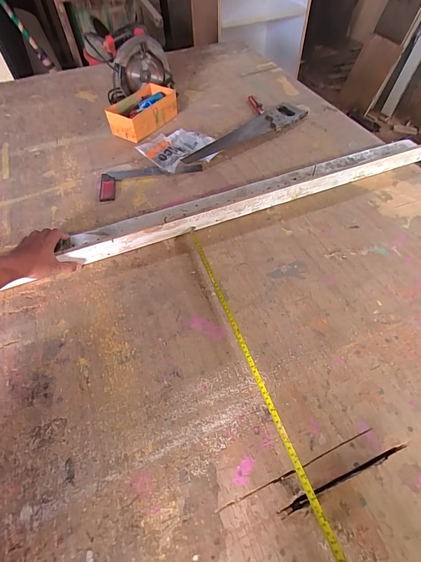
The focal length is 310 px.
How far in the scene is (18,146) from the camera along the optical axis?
3.537ft

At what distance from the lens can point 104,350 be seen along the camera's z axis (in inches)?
23.44

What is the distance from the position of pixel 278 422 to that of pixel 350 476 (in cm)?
12.7

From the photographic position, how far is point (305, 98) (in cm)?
120.7

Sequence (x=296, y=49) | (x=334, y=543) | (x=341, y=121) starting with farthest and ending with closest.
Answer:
(x=296, y=49), (x=341, y=121), (x=334, y=543)

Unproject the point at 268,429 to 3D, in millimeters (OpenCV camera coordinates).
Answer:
(95, 246, 506)

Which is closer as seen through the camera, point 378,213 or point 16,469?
point 16,469

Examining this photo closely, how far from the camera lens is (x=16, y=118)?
1.215m

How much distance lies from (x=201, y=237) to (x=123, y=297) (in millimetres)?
243

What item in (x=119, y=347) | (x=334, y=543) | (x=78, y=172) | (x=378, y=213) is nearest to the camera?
(x=334, y=543)

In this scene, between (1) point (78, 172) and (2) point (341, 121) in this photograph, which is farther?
(2) point (341, 121)

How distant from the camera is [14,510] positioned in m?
0.450

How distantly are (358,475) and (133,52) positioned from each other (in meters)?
1.345

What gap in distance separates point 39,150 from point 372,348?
116.7cm

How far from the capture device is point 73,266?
70.2 centimetres

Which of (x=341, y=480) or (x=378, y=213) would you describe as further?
(x=378, y=213)

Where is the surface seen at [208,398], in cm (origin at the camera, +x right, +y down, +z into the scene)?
(-0.4, 20.5, 53.7)

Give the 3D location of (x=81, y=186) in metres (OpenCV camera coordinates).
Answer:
(-0.386, -0.282, 0.916)

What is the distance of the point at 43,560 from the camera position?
41.6 cm

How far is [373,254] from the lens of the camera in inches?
28.79

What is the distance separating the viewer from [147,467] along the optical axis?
18.82 inches

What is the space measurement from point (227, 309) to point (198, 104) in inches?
37.91

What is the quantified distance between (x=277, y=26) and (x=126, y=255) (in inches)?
78.79
